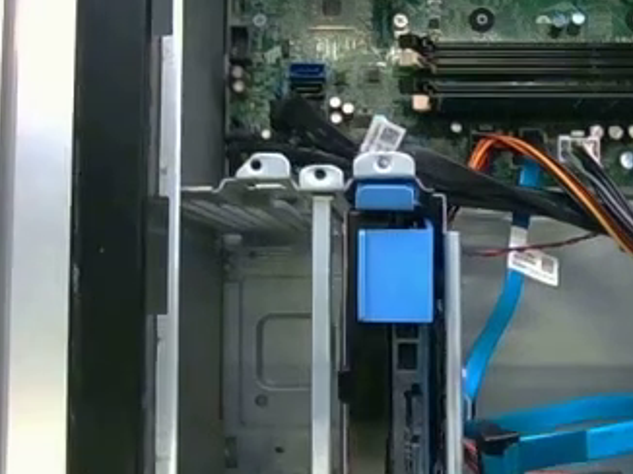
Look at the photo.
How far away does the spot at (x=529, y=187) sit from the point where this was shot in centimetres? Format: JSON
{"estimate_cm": 31}
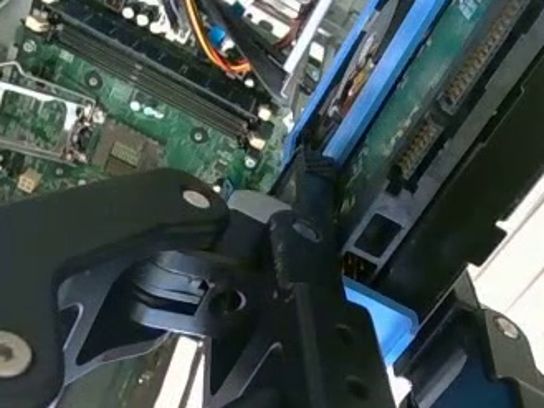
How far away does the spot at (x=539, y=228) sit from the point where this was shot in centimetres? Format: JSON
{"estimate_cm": 47}
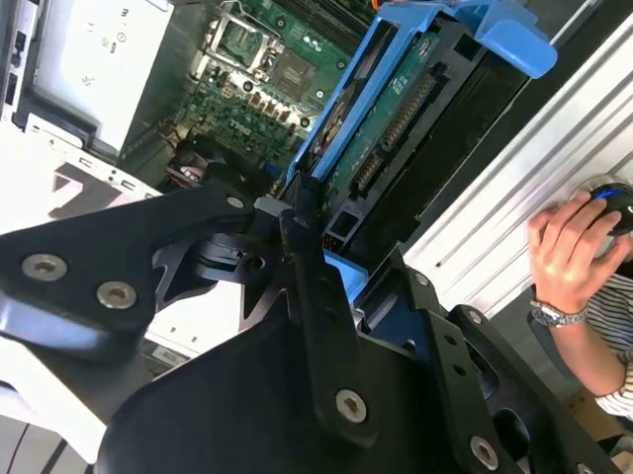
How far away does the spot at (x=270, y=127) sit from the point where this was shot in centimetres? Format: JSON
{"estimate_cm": 46}
